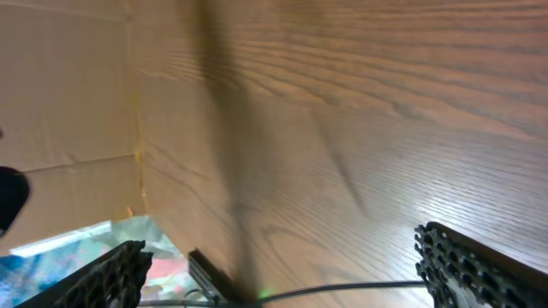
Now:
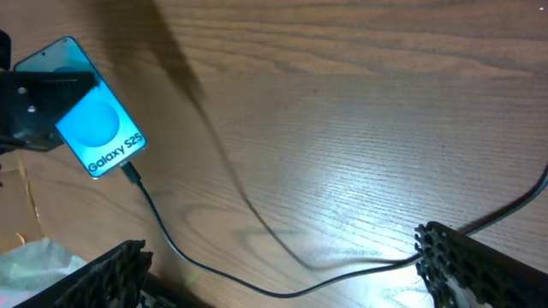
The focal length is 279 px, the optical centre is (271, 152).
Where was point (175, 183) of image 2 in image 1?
[263, 202]
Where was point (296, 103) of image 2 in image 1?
[413, 153]
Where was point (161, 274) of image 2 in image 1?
[235, 277]
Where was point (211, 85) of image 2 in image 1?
[315, 115]
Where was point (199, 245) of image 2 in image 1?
[277, 266]
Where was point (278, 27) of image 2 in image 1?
[404, 66]
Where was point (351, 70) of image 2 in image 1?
[497, 129]
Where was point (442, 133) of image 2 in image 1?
out of view
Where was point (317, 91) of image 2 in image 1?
[442, 145]
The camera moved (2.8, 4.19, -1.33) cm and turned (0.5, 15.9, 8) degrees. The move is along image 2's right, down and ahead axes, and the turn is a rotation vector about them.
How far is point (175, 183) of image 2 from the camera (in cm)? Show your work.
In image 1: (263, 202)
Lens distortion: small
Without the rotation = (263, 202) rotated by (-0.5, -15.9, -8) degrees = (191, 213)
Disparity in y = 213 - 183 = 30 px
Pixels from centre = 213 - 152 = 61 px
Depth = (focal length × move down - pixels from centre × move ahead) / disparity = (279 × 4.19 - 61 × (-1.33)) / 30 = (1169.01 - (-81.13)) / 30 = 1250.14 / 30 = 41.7 cm
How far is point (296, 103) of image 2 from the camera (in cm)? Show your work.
In image 1: (413, 153)
Lens distortion: small
Without the rotation = (413, 153) rotated by (-0.5, -15.9, -8) degrees = (325, 142)
Disparity in y = 142 - 103 = 39 px
Pixels from centre = 142 - 152 = -10 px
Depth = (focal length × move down - pixels from centre × move ahead) / disparity = (279 × 4.19 - (-10) × (-1.33)) / 39 = (1169.01 - 13.3) / 39 = 1155.71 / 39 = 29.6 cm
